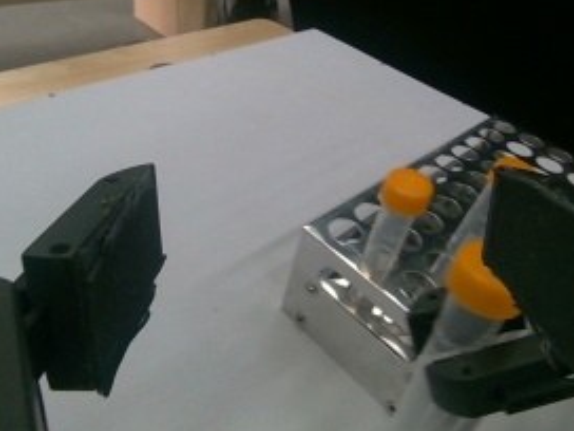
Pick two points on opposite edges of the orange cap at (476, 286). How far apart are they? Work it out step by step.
Real size: about 1.9 cm
Edge pixels: (458, 252), (493, 317)
Size in pixels = sqrt((493 - 458)^2 + (317 - 252)^2) = 74 px
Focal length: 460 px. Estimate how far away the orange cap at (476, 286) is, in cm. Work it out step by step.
Depth = focal length * real size / size in pixels = 460 * 1.9 / 74 = 11.8 cm
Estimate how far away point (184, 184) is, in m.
0.369
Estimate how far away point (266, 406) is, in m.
0.244
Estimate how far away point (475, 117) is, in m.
0.541
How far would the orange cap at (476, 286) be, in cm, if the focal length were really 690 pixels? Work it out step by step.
Depth = focal length * real size / size in pixels = 690 * 1.9 / 74 = 17.7 cm
